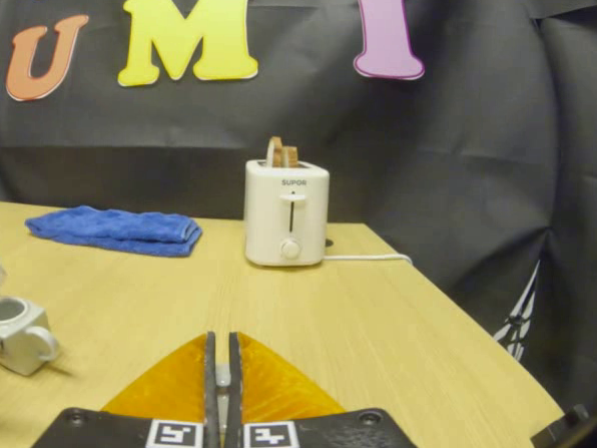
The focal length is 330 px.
(1) Which of these two is further from the camera: the lidless teapot at (9, 332), the white toaster at (286, 212)?
[1] the lidless teapot
[2] the white toaster
Solution: [2]
(2) Which has more distance from the camera: point (472, 342) or point (343, 36)?
[1] point (343, 36)
[2] point (472, 342)
Solution: [1]
(3) For this photo, is the folded blue cloth at (114, 230) or point (301, 148) closer to the camera?
[1] point (301, 148)
[2] the folded blue cloth at (114, 230)
Solution: [2]
(4) How far away does point (286, 74) sit from the point where this was shot?
[1] 96.3 cm
[2] 61.2 cm
Solution: [2]
(5) I need to know if point (67, 198) is closer than 170 cm to the camera.
[1] No
[2] Yes
Solution: [2]
(6) Depth reading at point (348, 36)?
[1] 33.8 cm
[2] 56.5 cm
Solution: [2]
(7) how far away is the folded blue cloth at (114, 230) from point (286, 74)
[1] 12.5 cm
[2] 6.2 cm
[3] 50.6 cm
[4] 25.1 cm
Solution: [3]
(8) what's the real distance the lidless teapot at (9, 332) to the white toaster at (286, 212)
[1] 55.4 cm
[2] 39.0 cm
Solution: [2]
